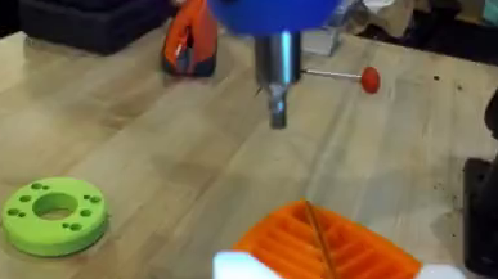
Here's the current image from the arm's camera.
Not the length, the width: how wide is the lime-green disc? About 85 millimeters.
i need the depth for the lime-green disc About 378 millimeters.
